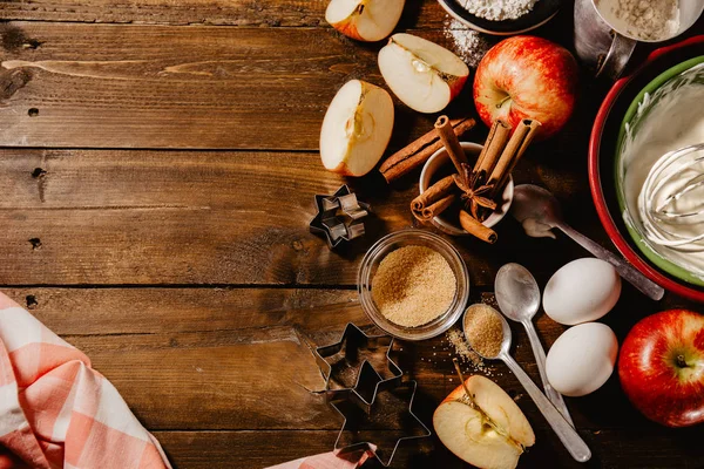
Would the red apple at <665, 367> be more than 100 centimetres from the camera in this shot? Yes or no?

No

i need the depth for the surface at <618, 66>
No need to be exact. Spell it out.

Sixty-three centimetres

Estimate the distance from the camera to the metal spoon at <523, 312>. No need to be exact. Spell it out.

Sixty-eight centimetres

